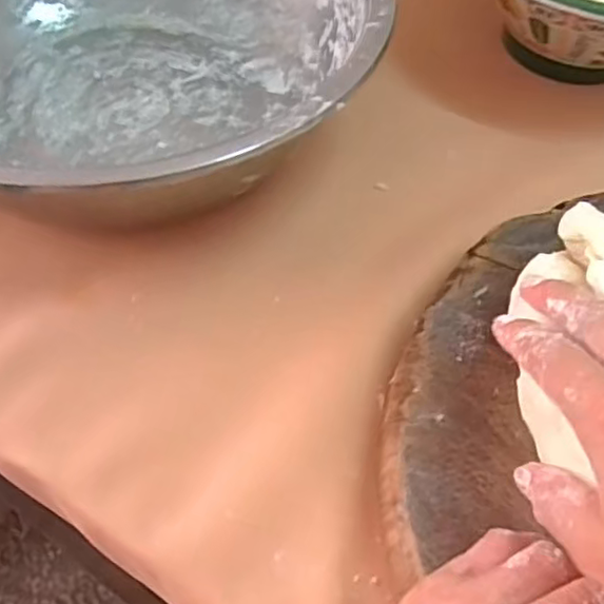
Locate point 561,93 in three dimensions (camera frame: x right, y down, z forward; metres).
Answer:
(0.197, -0.160, 0.511)

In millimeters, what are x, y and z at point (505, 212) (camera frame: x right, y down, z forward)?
(125, -56, 412)

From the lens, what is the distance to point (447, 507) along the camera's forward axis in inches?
11.20

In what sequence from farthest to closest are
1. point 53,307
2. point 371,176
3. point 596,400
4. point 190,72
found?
point 190,72, point 371,176, point 53,307, point 596,400

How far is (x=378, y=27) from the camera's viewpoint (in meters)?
0.37

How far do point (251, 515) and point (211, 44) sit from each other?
371 millimetres

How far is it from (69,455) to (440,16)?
0.47 m

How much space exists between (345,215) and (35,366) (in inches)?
8.21

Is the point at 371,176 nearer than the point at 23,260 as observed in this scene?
No

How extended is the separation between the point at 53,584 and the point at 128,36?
79.4 centimetres

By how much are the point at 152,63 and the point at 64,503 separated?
1.107 ft

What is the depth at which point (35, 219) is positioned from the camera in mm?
386

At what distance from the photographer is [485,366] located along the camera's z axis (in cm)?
32.4

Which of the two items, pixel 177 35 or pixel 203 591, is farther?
pixel 177 35

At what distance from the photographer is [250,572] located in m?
0.30

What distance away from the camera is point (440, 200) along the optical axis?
42.5 cm

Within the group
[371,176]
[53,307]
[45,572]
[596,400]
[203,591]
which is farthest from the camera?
[45,572]

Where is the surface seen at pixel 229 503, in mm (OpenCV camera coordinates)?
(-35, 96, 313)

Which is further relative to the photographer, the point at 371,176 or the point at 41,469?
the point at 371,176

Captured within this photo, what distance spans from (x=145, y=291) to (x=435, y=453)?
0.613 ft

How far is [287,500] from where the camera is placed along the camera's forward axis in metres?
0.32

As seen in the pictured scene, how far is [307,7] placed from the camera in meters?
0.48

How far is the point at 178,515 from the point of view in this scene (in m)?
0.31
